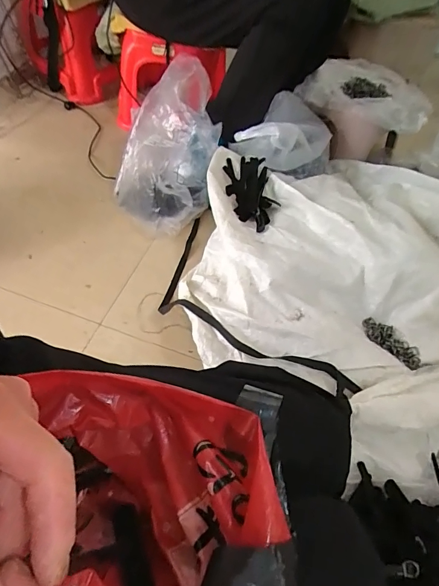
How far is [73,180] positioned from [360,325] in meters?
0.81

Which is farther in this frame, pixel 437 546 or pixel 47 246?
pixel 47 246

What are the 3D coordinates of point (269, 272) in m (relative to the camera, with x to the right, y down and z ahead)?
(0.083, -0.035, 0.643)

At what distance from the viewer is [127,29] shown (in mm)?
1020

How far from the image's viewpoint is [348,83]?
40.57 inches

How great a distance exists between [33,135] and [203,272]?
762 millimetres

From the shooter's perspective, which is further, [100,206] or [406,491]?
[100,206]

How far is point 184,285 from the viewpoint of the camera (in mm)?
722

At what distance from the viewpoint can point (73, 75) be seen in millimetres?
1190

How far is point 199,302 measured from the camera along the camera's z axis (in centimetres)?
66.3

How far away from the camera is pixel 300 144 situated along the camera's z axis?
3.068 feet

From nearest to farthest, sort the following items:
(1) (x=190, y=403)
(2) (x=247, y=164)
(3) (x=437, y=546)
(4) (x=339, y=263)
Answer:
1. (1) (x=190, y=403)
2. (3) (x=437, y=546)
3. (4) (x=339, y=263)
4. (2) (x=247, y=164)

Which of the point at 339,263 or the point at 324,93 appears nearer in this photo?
the point at 339,263

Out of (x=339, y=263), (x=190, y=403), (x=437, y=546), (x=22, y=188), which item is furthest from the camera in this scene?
(x=22, y=188)

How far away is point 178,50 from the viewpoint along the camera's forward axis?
3.285 ft

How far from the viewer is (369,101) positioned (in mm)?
979

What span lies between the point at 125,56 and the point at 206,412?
44.09 inches

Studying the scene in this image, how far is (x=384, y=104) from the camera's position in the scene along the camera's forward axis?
0.96 metres

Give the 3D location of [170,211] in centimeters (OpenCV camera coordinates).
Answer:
(-10.8, -18.0, 85.8)

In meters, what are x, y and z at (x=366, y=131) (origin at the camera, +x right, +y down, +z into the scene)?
(0.384, -0.420, 1.006)

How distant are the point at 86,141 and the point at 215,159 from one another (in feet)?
1.70

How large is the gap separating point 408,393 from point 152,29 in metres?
0.99

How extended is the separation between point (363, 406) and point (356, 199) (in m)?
0.40
